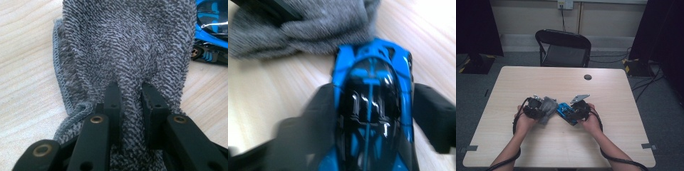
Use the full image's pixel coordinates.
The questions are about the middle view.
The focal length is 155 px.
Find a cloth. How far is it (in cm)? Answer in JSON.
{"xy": [298, 24], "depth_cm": 13.9}
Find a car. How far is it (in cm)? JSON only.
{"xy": [371, 96], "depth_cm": 10.2}
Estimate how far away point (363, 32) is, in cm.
13.9
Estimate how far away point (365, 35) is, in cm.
14.0
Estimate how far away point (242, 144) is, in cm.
12.3
